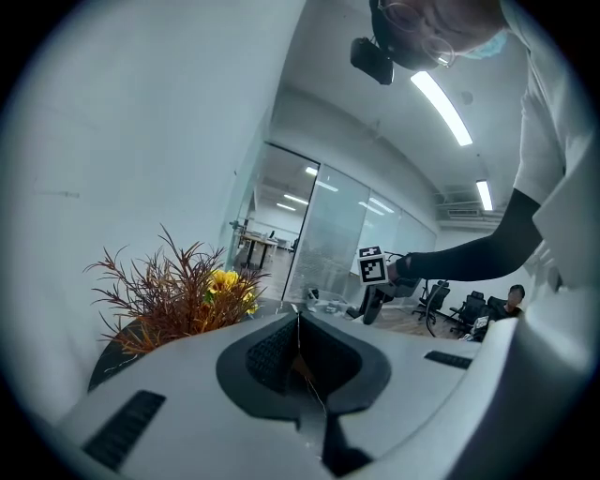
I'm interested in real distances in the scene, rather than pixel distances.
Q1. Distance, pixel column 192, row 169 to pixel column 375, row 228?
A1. roughly 290 cm

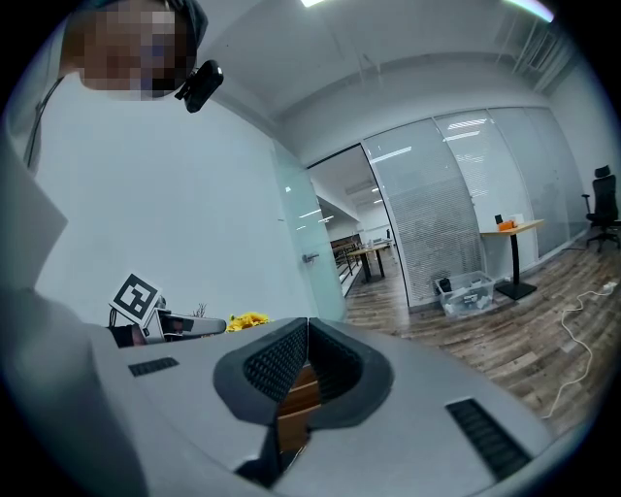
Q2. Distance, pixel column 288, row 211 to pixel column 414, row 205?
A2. roughly 152 cm

